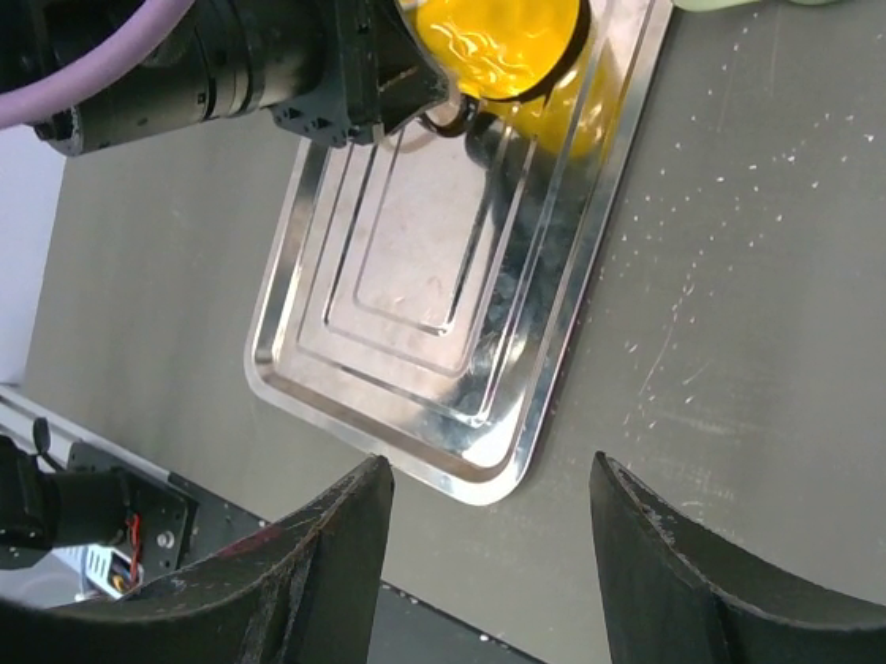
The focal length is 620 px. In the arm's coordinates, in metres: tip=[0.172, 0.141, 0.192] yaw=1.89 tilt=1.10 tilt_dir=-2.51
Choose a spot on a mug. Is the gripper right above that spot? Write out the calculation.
Mug: pixel (491, 40)
Where the gripper would land: (686, 470)
Error right in the image ≈ -0.076 m
Error up in the image ≈ 0.221 m
Image right, in the arm's axes = (cos(yaw), sin(yaw)) = (cos(1.89), sin(1.89)) = (-0.314, 0.949)
Image up, in the arm's axes = (-sin(yaw), cos(yaw)) = (-0.949, -0.314)
Move = error right × image right + error up × image up = -0.076 × (-0.314, 0.949) + 0.221 × (-0.949, -0.314) = (-0.186, -0.142) m
New position = tip + move = (0.172, 0.141) + (-0.186, -0.142) = (-0.014, -0.001) m
Distance to move = √((-0.186)² + (-0.142)²) = 0.234 m
Lined up (within 0.02 m)? 0.234 ≥ 0.02, so no
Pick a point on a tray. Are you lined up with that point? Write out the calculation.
Tray: pixel (427, 443)
Where the gripper would land: (686, 470)
Error right in the image ≈ -0.159 m
Error up in the image ≈ 0.017 m
Image right, in the arm's axes = (cos(yaw), sin(yaw)) = (cos(1.89), sin(1.89)) = (-0.314, 0.949)
Image up, in the arm's axes = (-sin(yaw), cos(yaw)) = (-0.949, -0.314)
Move = error right × image right + error up × image up = -0.159 × (-0.314, 0.949) + 0.017 × (-0.949, -0.314) = (0.034, -0.156) m
New position = tip + move = (0.172, 0.141) + (0.034, -0.156) = (0.206, -0.015) m
Distance to move = √(0.034² + (-0.156)²) = 0.160 m
Lined up (within 0.02 m)? 0.160 ≥ 0.02, so no
